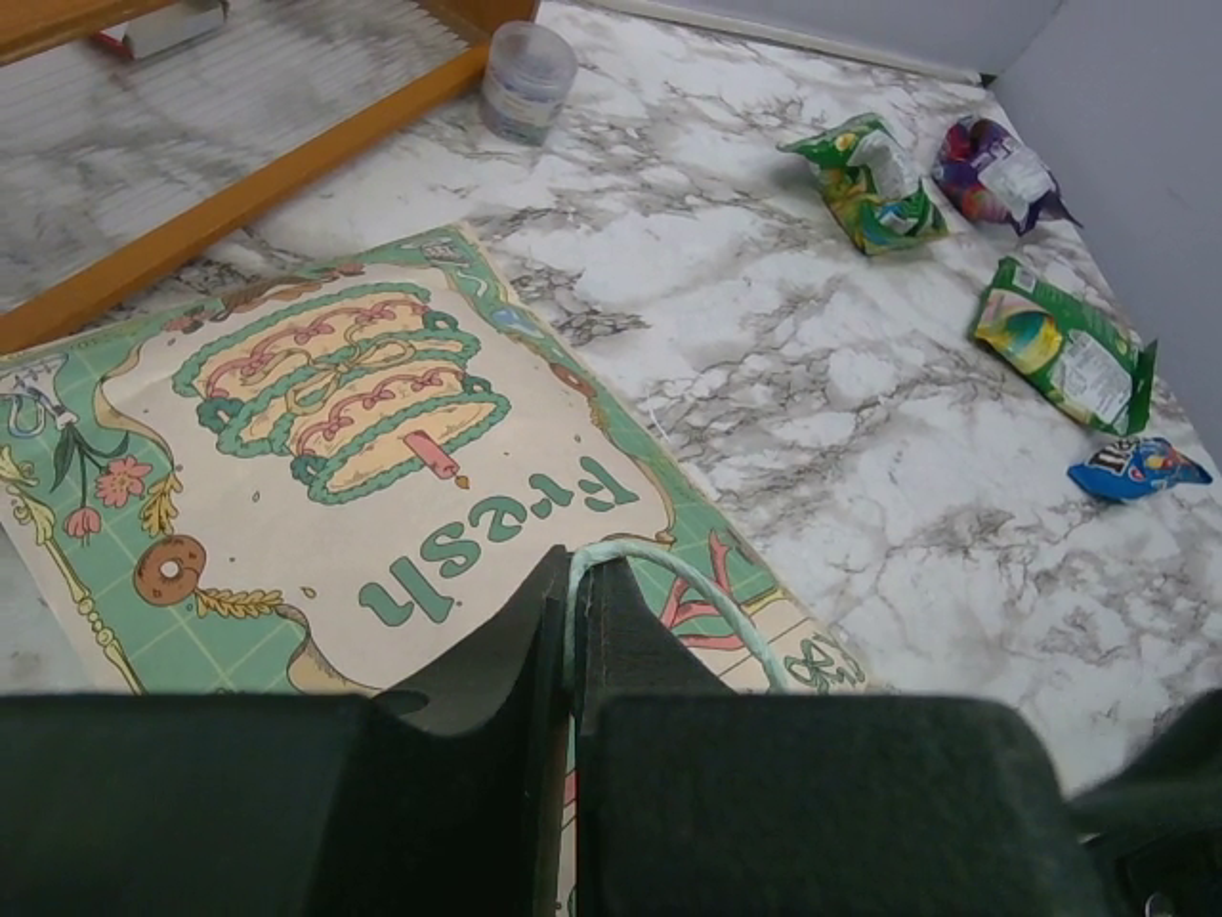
I'd like the distance from the camera to the green packet at (1072,352). Measure in centimetres. Answer in JSON.
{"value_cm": 62.3}
The green packet at (1072,352) — real length? Measure in centimetres. Answer in JSON.
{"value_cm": 16.2}
